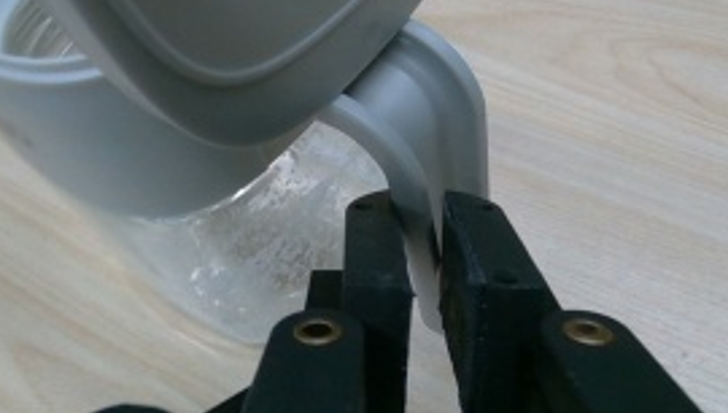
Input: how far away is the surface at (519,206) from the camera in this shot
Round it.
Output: It's about 18 cm away.
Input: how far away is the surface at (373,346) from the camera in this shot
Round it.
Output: It's about 8 cm away.
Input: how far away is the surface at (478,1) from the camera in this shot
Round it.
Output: It's about 24 cm away.
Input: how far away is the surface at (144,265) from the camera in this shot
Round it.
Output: It's about 18 cm away.
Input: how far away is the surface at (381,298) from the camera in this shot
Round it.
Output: It's about 8 cm away.
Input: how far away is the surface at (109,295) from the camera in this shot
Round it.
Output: It's about 18 cm away.
